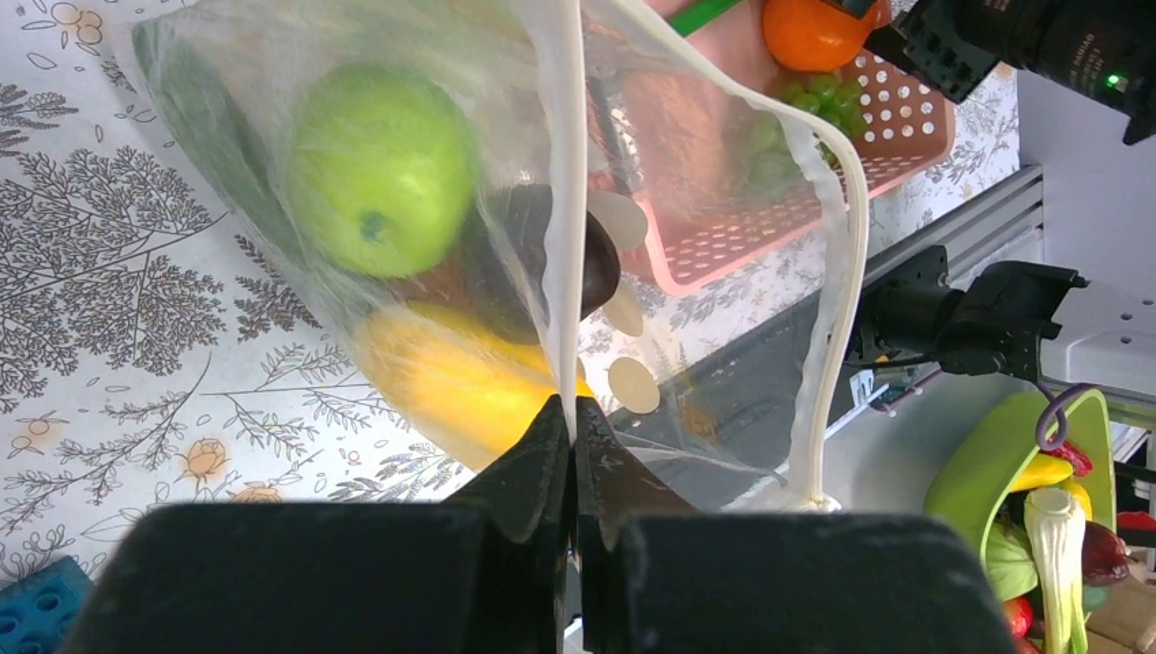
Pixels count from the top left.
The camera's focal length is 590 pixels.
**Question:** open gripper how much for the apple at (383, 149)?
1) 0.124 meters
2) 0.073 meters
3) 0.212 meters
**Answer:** 2) 0.073 meters

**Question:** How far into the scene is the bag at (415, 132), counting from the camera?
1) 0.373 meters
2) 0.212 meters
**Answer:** 2) 0.212 meters

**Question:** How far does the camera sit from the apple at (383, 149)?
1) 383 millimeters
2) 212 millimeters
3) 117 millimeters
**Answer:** 2) 212 millimeters

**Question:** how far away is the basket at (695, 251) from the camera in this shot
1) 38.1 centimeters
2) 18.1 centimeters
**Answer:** 1) 38.1 centimeters

